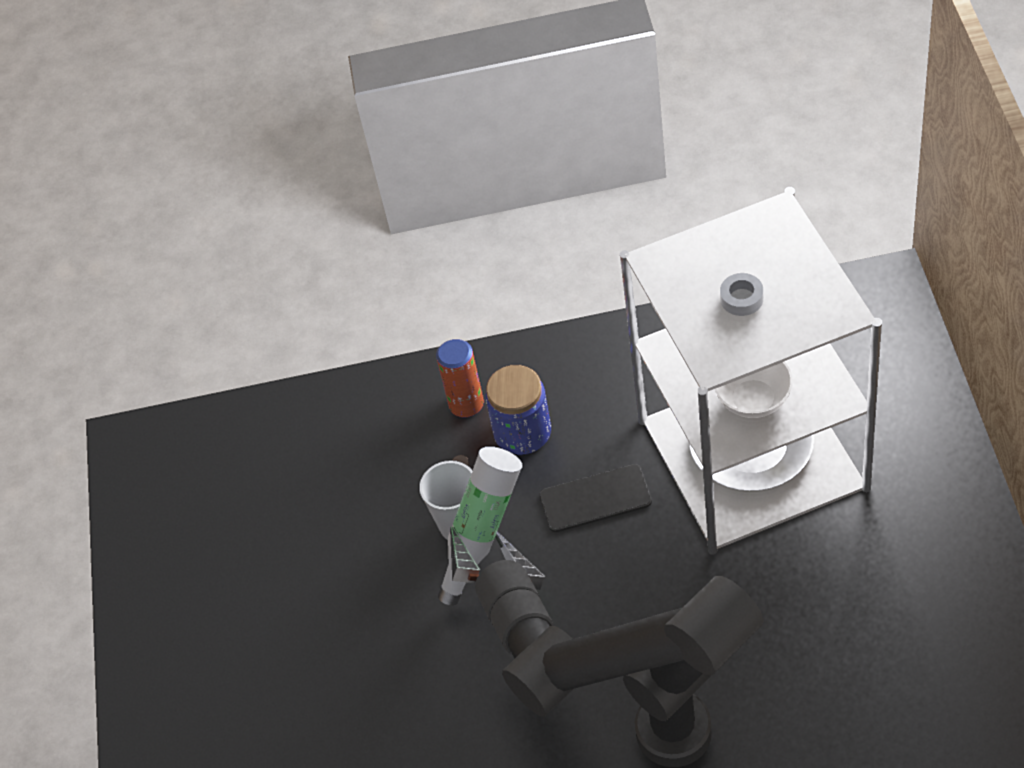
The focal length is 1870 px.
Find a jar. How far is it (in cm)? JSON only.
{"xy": [518, 409], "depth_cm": 267.3}
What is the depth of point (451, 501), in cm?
270.3
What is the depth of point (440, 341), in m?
4.008
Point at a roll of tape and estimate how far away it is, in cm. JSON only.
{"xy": [741, 304], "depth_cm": 236.6}
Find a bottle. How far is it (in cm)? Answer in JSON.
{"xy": [481, 511], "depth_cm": 251.2}
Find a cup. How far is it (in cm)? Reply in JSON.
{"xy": [445, 492], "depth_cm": 268.5}
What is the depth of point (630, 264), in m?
2.450
